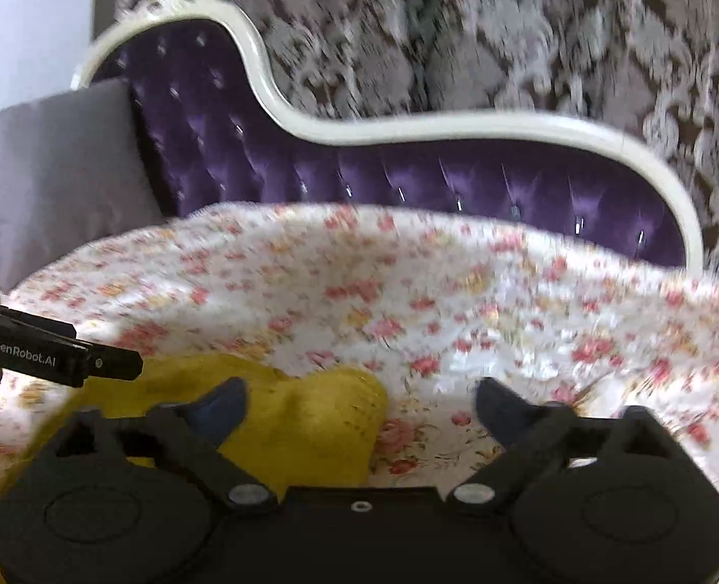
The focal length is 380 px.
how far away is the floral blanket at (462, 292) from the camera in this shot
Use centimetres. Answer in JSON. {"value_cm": 35.6}
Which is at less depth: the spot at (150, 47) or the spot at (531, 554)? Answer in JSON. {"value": "spot at (531, 554)"}
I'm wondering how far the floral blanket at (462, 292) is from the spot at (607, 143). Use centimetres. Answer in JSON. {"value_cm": 32.4}
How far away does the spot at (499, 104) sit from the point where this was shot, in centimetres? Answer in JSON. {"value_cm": 48.9}
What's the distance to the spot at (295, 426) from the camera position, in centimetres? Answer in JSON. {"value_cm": 17.6}
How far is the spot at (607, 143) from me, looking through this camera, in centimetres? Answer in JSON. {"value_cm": 41.6}
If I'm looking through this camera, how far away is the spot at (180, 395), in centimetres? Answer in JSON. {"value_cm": 20.7}
